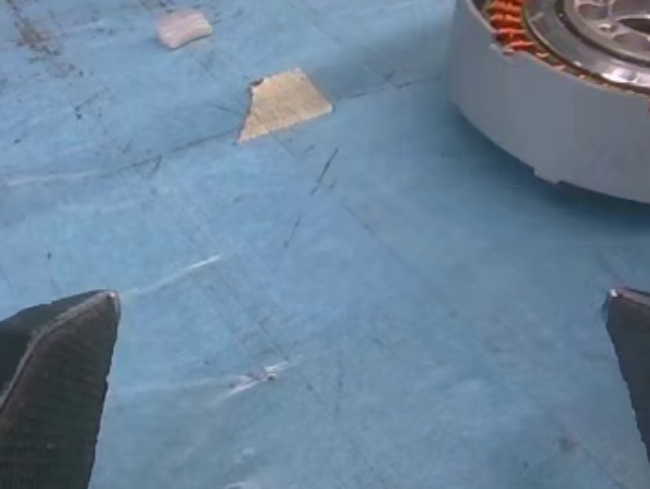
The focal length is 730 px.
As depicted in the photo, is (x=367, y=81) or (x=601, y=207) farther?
(x=367, y=81)

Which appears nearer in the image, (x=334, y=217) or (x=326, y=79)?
(x=334, y=217)

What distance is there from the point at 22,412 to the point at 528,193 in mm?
132

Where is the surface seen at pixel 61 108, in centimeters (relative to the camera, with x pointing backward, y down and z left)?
(-19.7, -3.7, 7.2)

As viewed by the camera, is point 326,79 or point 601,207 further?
point 326,79

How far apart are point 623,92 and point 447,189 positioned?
42 mm

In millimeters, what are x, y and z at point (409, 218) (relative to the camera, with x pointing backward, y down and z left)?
(-165, -6, -19)

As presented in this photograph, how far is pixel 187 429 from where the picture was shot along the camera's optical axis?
0.124 meters

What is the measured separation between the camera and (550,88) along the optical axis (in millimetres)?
156

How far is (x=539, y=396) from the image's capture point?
5.14 inches

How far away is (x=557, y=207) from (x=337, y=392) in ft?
0.239

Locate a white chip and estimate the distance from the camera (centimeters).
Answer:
(182, 24), 23.0 centimeters

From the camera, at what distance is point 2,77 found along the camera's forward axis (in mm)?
207

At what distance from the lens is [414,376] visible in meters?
0.133

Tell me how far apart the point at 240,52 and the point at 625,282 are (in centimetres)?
12.8

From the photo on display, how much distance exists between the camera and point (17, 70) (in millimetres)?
210

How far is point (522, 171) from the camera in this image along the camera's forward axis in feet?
0.586

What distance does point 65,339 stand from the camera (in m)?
0.082
